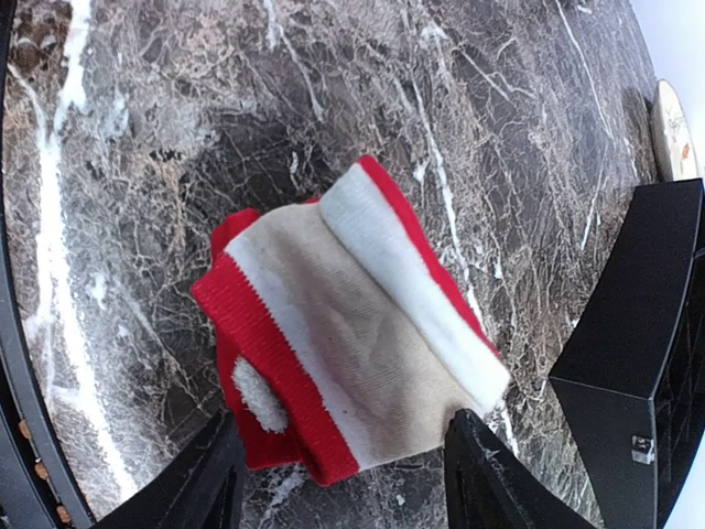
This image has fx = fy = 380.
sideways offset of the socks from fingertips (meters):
left by 0.003
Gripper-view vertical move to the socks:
up
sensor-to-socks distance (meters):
0.095
